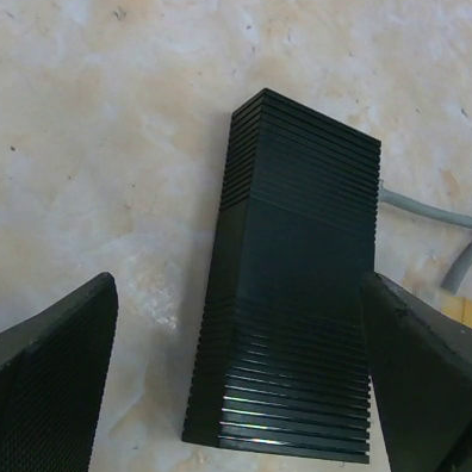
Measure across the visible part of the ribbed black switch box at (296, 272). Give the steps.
True span ≈ 13.8 cm
Opposite edges: (274, 454), (317, 112)
Apparent span = √((317 - 274)² + (454 - 112)²) = 345 px
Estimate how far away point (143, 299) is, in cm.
19.4
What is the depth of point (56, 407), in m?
0.098
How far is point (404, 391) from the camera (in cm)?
11.1
